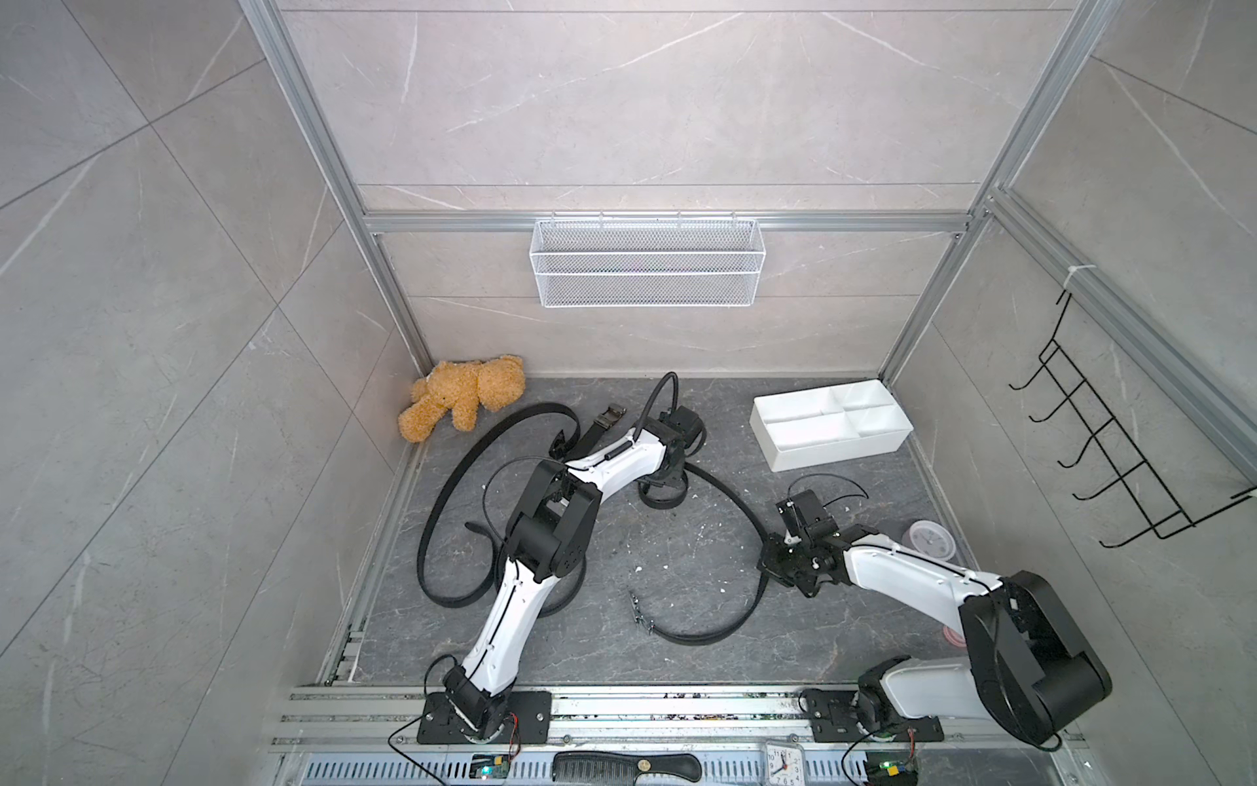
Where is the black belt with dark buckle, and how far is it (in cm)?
(571, 447), 107.3 cm
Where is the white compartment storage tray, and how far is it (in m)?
(801, 428), 1.080 m
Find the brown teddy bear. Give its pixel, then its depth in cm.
(493, 384), 108.1 cm
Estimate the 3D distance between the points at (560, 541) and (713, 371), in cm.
79.8
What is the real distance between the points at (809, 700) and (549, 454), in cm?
66.2
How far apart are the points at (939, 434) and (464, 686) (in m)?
1.079
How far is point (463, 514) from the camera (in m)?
0.990
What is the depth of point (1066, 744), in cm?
73.1
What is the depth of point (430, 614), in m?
0.859
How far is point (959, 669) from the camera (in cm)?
52.7
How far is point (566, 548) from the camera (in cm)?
57.7
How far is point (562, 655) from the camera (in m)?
0.817
